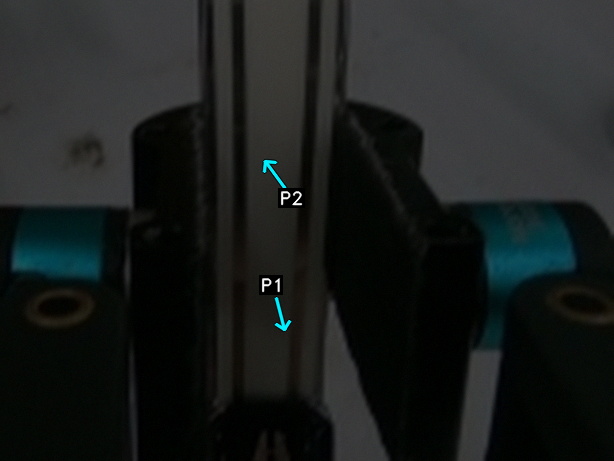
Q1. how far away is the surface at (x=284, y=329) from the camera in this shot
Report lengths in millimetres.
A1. 91

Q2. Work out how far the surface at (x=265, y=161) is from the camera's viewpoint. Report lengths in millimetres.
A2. 86

